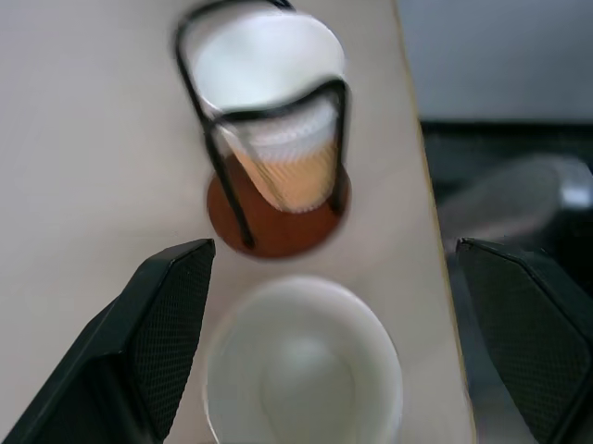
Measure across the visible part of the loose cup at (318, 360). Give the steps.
True span ≈ 7.6 cm
Edge pixels: (206, 360), (397, 360)
Span in pixels = 397 - 206 = 191 px
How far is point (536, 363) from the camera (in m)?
0.070
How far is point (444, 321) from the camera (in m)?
0.227
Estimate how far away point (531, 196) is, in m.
0.401
